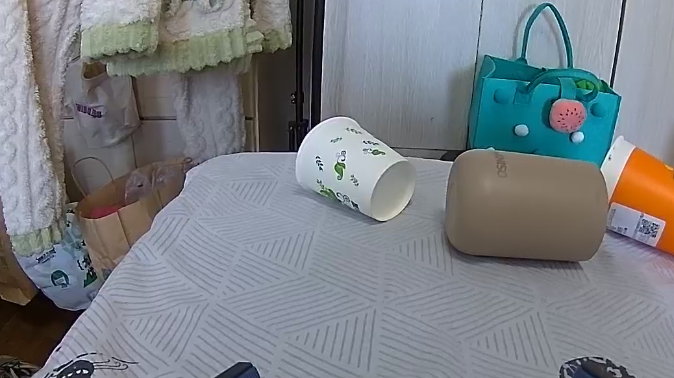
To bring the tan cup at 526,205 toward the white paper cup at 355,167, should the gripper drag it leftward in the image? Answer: yes
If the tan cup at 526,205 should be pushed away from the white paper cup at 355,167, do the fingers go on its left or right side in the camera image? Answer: left
